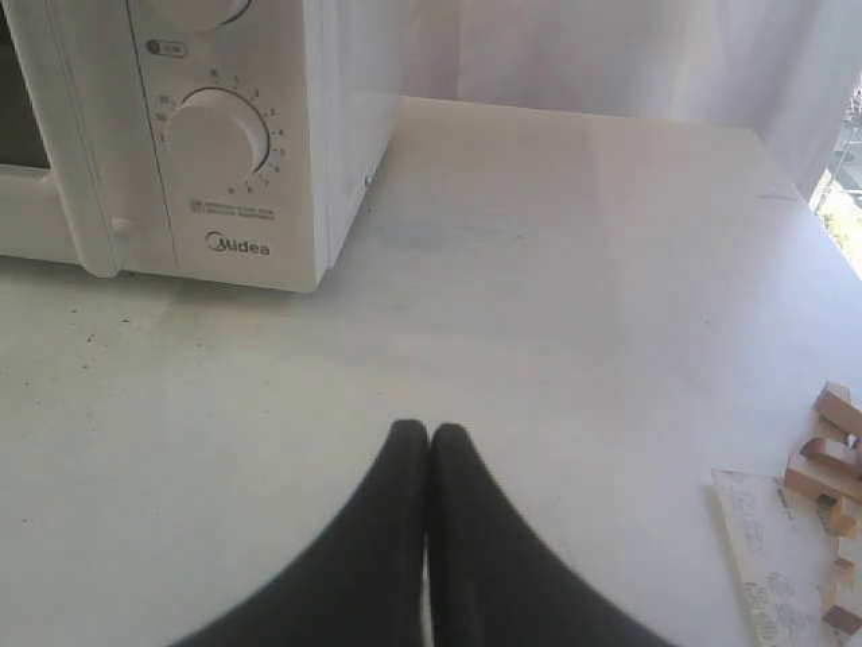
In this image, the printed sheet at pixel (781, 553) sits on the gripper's right.
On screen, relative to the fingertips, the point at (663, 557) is lower.
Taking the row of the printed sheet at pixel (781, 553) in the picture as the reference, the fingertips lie above it.
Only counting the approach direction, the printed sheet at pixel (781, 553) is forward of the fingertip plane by 11.8 centimeters.
